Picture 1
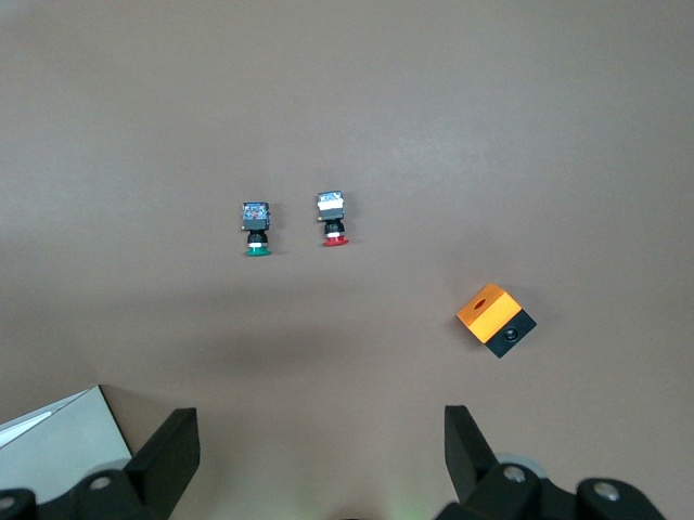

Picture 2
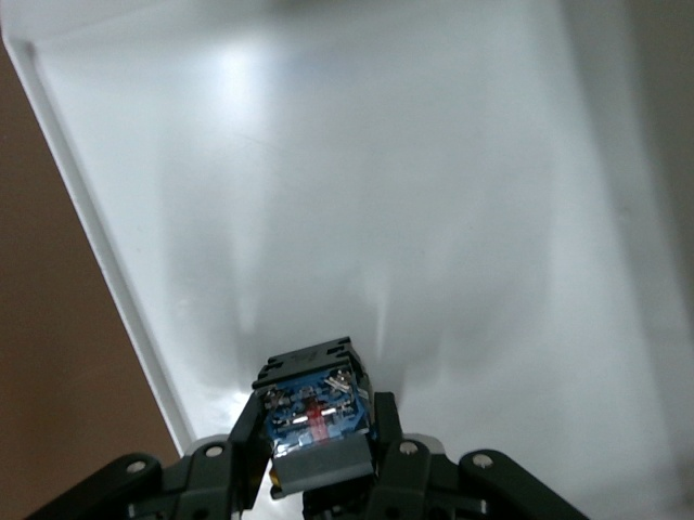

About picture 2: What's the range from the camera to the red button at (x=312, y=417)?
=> The depth is 13.5cm.
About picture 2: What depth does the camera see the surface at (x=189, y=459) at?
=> Looks like 11.7cm.
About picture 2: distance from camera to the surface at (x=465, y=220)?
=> 16.2cm.
